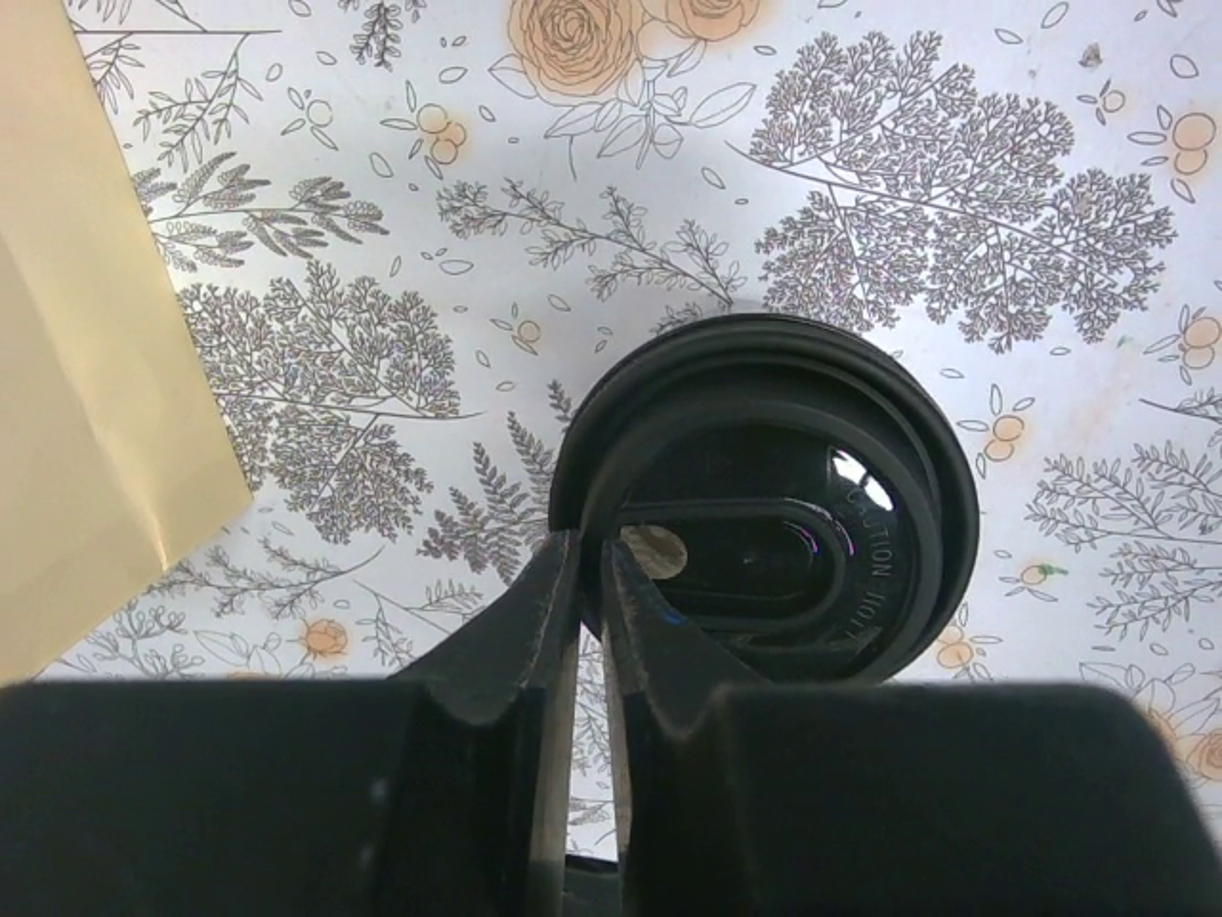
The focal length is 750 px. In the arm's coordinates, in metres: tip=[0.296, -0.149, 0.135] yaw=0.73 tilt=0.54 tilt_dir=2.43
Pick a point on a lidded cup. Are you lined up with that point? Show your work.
Lidded cup: at (802, 499)
Going straight down, the gripper lands at: (589, 555)
Error right in the image: about 0.041 m
Error up in the image: about 0.013 m
Image right, in the arm's axes = (cos(yaw), sin(yaw)) = (cos(0.73), sin(0.73)) = (0.745, 0.667)
Image up, in the arm's axes = (-sin(yaw), cos(yaw)) = (-0.667, 0.745)
Move = error right * image right + error up * image up = 0.041 * (0.745, 0.667) + 0.013 * (-0.667, 0.745) = (0.022, 0.037) m
New position = tip + move = (0.296, -0.149) + (0.022, 0.037) = (0.318, -0.112) m
Distance to move = sqrt(0.022^2 + 0.037^2) = 0.043 m
Lined up (within 0.02 m)? 0.043 >= 0.02, so no
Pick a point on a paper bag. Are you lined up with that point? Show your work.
Paper bag: at (96, 384)
Going straight down, the gripper lands at: (589, 555)
Error right in the image: about -0.159 m
Error up in the image: about 0.013 m
Image right, in the arm's axes = (cos(yaw), sin(yaw)) = (cos(0.73), sin(0.73)) = (0.745, 0.667)
Image up, in the arm's axes = (-sin(yaw), cos(yaw)) = (-0.667, 0.745)
Move = error right * image right + error up * image up = -0.159 * (0.745, 0.667) + 0.013 * (-0.667, 0.745) = (-0.127, -0.096) m
New position = tip + move = (0.296, -0.149) + (-0.127, -0.096) = (0.169, -0.245) m
Distance to move = sqrt((-0.127)^2 + (-0.096)^2) = 0.159 m
Lined up (within 0.02 m)? 0.159 >= 0.02, so no
